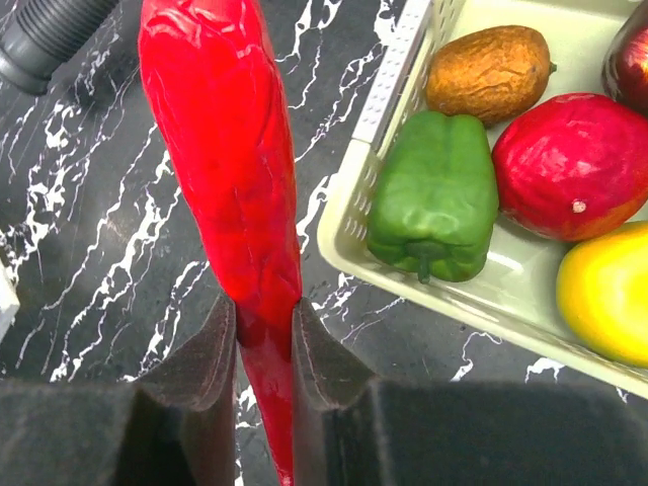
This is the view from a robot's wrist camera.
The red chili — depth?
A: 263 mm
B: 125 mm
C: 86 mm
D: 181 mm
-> C: 86 mm
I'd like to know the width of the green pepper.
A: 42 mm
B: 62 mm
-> B: 62 mm
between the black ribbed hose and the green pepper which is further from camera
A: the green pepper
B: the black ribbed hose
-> B: the black ribbed hose
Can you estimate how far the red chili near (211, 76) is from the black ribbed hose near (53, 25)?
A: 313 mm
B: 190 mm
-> A: 313 mm
